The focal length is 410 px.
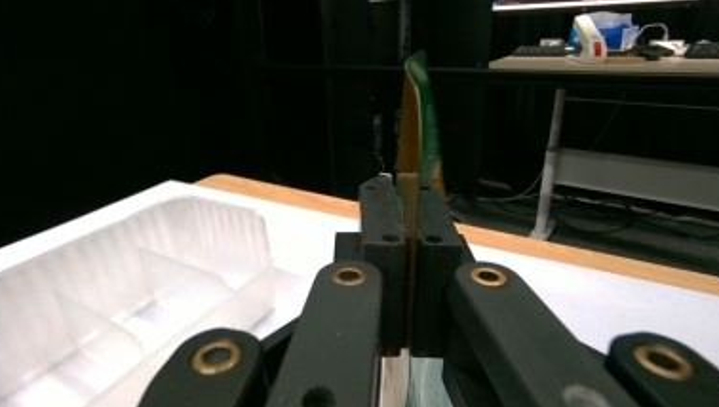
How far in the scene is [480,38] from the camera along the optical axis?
1.527 metres

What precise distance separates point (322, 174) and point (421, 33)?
856 millimetres

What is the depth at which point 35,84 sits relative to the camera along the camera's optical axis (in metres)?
1.073

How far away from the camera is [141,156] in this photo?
4.405 feet

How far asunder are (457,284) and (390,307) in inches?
0.68

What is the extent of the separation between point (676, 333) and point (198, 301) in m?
0.402

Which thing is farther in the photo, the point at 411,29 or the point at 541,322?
the point at 411,29

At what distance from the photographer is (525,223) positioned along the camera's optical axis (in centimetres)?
181.7

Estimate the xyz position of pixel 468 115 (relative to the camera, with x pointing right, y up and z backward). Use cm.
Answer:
(44.3, 35.9, -166.8)

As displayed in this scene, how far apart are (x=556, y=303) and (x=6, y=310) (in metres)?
0.450

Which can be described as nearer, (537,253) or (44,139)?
(537,253)

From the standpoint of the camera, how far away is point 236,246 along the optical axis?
401 mm

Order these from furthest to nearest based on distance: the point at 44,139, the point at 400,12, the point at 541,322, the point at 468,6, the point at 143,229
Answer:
the point at 400,12, the point at 468,6, the point at 44,139, the point at 143,229, the point at 541,322

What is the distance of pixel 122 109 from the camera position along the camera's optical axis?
4.148ft

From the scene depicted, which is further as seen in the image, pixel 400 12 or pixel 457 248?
pixel 400 12

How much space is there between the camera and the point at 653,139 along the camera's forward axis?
144.6 centimetres

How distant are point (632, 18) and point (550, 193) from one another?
2.068 ft

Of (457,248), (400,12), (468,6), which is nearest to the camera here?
(457,248)

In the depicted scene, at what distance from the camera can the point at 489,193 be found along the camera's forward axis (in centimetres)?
210.1

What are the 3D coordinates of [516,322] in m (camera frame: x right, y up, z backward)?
(0.023, -0.017, -0.061)

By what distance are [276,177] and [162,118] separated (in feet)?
1.660

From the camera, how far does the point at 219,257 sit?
422 millimetres

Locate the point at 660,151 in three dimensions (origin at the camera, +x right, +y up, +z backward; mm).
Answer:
(1062, 185, -1444)
